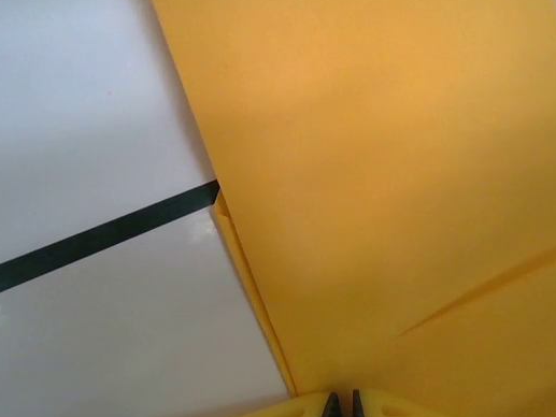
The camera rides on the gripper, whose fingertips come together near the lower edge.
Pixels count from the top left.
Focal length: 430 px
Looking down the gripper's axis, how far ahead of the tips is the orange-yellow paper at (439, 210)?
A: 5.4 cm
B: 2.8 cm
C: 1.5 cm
B
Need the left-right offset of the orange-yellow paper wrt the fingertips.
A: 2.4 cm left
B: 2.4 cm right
B
